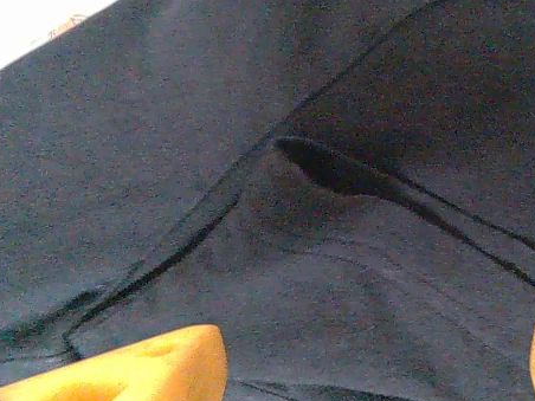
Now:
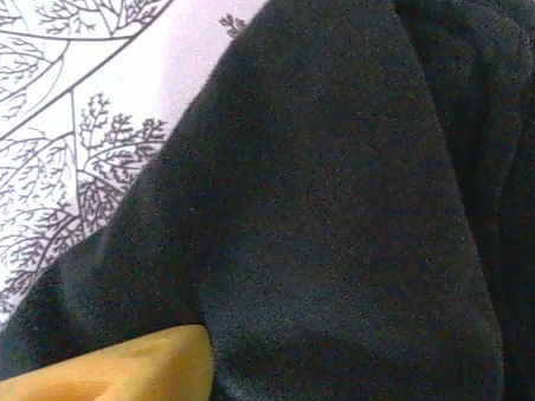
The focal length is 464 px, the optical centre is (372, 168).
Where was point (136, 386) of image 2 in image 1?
on the gripper
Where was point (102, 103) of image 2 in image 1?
out of view
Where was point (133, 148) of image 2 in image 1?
out of view
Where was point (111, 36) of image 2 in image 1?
out of view
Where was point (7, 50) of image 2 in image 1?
out of view
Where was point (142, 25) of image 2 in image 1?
out of view
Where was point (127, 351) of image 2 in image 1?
on the gripper
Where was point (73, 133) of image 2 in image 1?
out of view
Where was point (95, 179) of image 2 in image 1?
out of view
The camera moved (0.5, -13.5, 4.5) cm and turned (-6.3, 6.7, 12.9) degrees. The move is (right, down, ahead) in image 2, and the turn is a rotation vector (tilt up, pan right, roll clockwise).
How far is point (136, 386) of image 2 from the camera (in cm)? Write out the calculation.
In image 1: it moves with the camera, so can't triangulate
Estimated depth ≈ 6.8 cm
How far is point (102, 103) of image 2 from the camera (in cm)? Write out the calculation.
In image 1: out of view, so can't triangulate
Estimated depth ≈ 9.8 cm
